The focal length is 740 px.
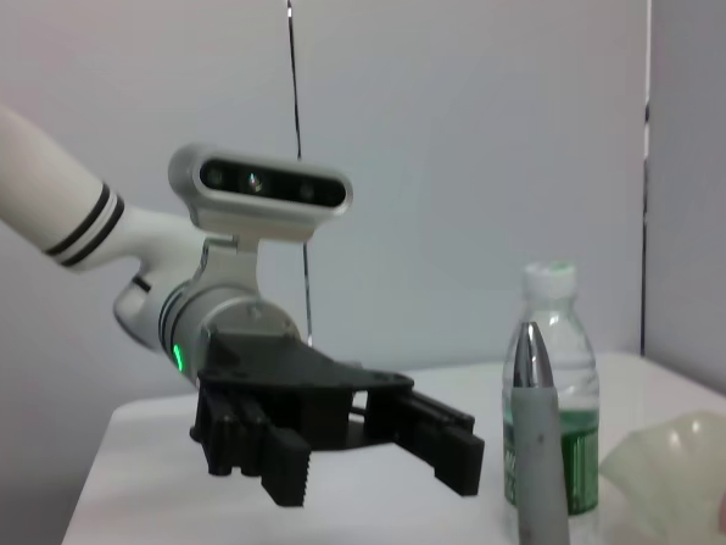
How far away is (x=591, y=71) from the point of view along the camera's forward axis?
32.85 inches

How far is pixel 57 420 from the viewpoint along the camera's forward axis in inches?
31.30

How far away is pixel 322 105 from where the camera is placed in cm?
79.8

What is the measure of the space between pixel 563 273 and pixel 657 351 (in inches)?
19.57

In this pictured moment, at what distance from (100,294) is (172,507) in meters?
0.307

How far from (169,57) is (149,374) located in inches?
13.23

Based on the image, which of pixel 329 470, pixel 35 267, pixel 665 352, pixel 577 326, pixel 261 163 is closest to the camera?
pixel 261 163

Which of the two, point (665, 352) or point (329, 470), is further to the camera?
point (665, 352)

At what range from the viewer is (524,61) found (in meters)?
0.821

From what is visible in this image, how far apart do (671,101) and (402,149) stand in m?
0.295

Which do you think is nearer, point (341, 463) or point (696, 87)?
point (341, 463)

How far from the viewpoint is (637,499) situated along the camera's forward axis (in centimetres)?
44.4

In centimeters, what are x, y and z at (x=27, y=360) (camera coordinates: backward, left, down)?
(-77.9, 35.2, 9.2)

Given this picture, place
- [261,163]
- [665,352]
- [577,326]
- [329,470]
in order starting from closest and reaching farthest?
[261,163]
[577,326]
[329,470]
[665,352]

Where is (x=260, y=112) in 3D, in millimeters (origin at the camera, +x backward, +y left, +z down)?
(-788, 110, -170)

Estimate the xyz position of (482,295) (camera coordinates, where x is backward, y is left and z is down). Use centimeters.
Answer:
(-86.6, -14.1, 2.7)

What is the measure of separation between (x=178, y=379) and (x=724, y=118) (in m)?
0.620

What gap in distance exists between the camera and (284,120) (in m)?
0.794

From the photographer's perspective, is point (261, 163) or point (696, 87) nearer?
point (261, 163)

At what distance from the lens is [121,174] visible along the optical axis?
2.550 ft

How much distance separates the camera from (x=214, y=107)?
0.780 metres

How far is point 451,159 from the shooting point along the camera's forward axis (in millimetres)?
830

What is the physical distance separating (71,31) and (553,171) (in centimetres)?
53.6
